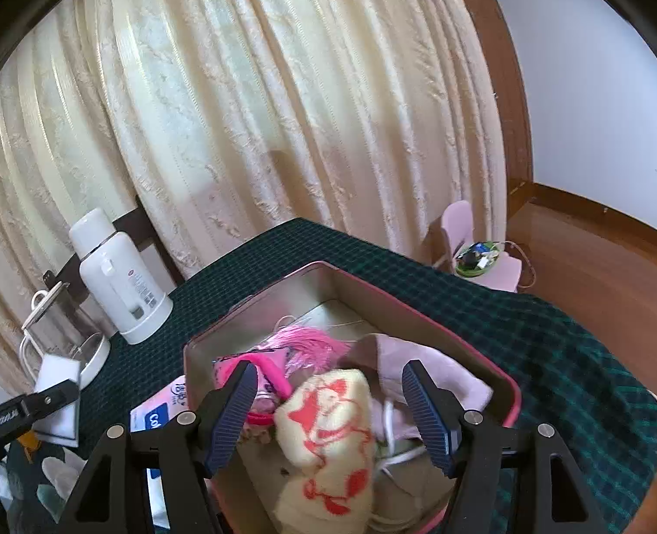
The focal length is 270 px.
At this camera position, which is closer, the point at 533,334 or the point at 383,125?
the point at 533,334

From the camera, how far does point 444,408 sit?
0.241ft

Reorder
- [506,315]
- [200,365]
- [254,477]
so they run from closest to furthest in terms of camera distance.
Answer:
[254,477]
[506,315]
[200,365]

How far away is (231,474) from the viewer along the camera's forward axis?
0.137m

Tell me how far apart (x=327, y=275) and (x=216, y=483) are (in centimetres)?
22.7

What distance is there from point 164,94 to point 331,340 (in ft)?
2.275

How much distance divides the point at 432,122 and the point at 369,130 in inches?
13.79

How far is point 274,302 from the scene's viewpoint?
28.7 cm

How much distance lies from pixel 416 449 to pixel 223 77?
708 mm

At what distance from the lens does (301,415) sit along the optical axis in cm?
14.7

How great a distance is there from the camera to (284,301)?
0.961ft

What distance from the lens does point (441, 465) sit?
5.8 centimetres

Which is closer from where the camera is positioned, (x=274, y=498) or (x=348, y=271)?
(x=274, y=498)

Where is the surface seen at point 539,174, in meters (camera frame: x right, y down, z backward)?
(1.779, -0.850, -1.673)

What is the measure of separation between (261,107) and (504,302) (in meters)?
0.672

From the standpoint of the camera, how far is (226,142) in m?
0.564

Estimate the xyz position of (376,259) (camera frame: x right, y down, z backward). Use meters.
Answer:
(0.066, -0.011, -0.368)

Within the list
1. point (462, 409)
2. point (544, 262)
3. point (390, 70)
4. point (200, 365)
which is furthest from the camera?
point (544, 262)

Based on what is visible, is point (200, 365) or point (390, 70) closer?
point (200, 365)

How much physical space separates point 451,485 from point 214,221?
0.723 meters

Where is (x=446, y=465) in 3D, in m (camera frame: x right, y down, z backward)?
(0.034, 0.056, -0.056)

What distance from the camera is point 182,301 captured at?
1.474 ft

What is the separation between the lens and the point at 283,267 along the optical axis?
428mm
